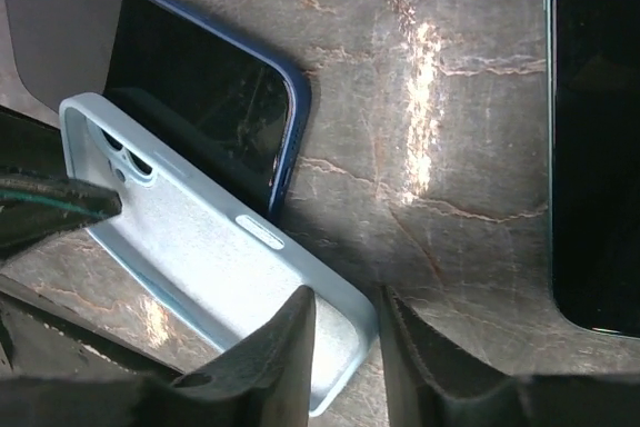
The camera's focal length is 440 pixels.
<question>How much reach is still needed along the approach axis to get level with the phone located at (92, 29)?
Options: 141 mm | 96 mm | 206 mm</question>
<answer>96 mm</answer>
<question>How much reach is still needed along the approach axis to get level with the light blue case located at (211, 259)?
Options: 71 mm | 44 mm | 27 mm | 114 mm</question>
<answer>27 mm</answer>
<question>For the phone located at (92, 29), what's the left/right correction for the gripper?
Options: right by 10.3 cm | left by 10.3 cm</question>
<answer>left by 10.3 cm</answer>
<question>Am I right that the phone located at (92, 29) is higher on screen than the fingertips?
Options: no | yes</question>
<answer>yes</answer>
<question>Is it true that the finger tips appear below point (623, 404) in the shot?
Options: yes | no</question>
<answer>no</answer>
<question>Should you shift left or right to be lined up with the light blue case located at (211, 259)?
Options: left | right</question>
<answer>left</answer>
